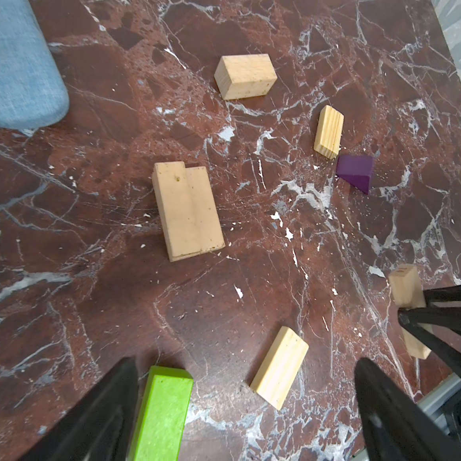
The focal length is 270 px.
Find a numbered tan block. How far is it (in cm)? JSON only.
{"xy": [278, 371], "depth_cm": 24.2}
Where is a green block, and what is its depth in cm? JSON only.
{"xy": [157, 438], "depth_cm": 18.2}
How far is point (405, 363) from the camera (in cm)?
32.7
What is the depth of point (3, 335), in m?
0.182
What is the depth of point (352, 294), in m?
0.316
